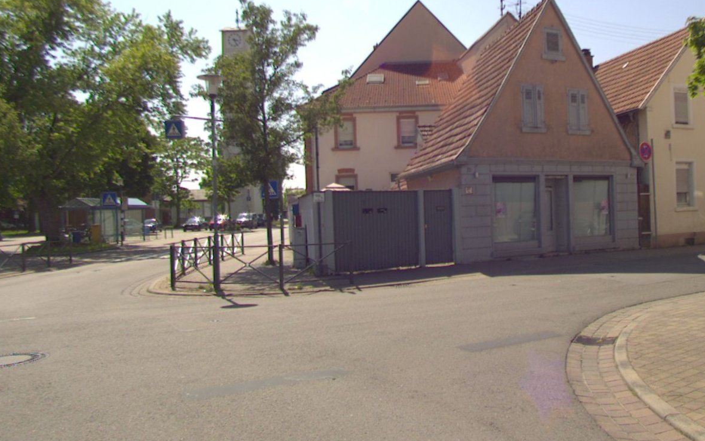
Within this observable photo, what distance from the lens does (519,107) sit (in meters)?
16.6

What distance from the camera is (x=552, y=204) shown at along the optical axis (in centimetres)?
1782

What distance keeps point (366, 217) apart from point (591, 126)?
803cm

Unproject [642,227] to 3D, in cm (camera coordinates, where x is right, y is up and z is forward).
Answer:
(943, -22, 1838)

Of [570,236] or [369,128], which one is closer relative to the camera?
[570,236]

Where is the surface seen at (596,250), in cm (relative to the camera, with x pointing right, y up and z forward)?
(750, -92, 1760)

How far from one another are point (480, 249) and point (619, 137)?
6.30 m

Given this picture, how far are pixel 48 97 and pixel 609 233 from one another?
25.6 meters

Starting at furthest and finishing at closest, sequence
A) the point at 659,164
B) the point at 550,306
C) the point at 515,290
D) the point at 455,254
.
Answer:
the point at 659,164 → the point at 455,254 → the point at 515,290 → the point at 550,306

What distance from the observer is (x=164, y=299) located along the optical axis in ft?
43.6

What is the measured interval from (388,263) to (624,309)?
7121 mm

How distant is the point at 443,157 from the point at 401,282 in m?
5.16

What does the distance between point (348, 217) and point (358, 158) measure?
19.2 meters

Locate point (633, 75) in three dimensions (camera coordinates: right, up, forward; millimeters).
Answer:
(10666, 5343, 21373)

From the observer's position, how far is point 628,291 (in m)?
10.4

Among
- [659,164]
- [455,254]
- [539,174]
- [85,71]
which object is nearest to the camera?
[455,254]

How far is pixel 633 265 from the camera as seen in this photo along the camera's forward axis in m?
14.4

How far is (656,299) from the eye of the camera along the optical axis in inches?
374

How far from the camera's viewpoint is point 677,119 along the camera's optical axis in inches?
756

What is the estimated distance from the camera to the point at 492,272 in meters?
14.6

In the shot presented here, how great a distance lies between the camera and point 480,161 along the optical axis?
16.1 meters

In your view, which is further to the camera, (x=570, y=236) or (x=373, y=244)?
(x=570, y=236)

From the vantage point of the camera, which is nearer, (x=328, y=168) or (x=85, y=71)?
(x=328, y=168)
